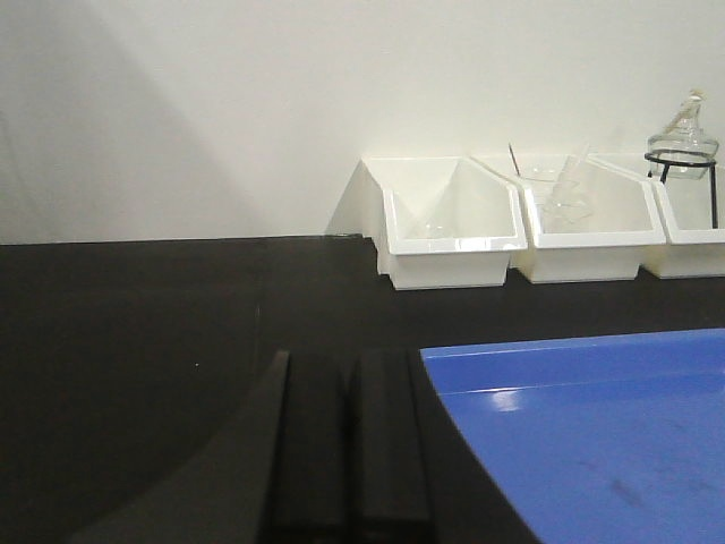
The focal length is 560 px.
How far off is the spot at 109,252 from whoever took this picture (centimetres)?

74.2 cm

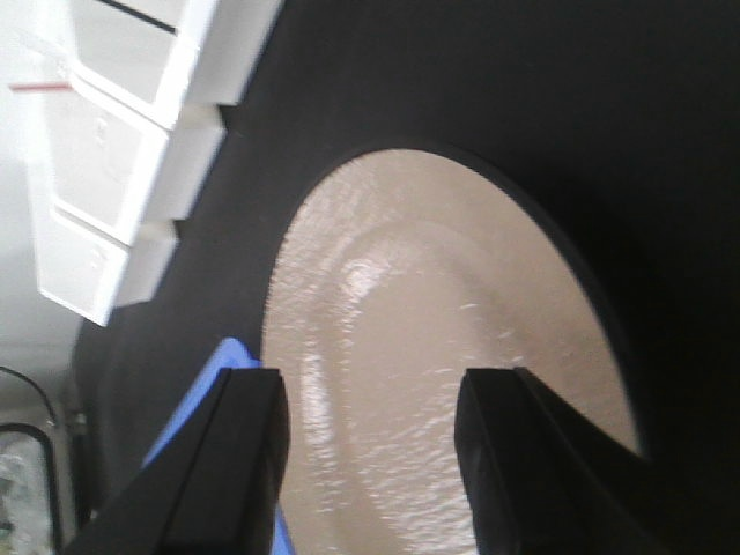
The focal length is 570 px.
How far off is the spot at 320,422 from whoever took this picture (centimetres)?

29.0 cm

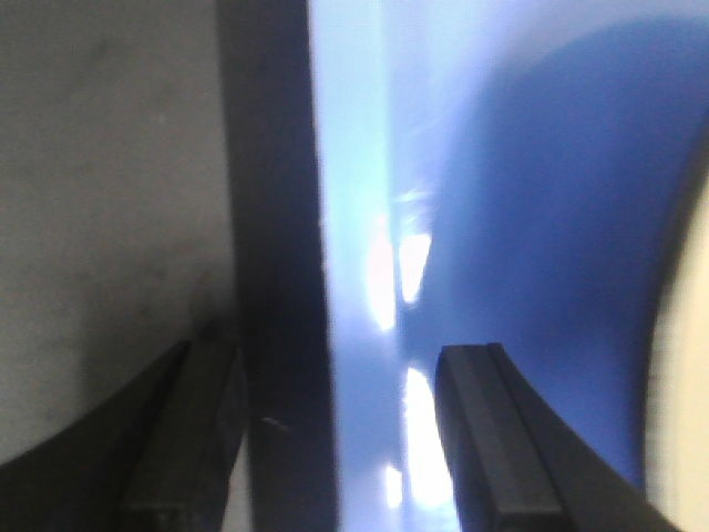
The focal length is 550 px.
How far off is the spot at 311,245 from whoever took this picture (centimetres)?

14.2 cm

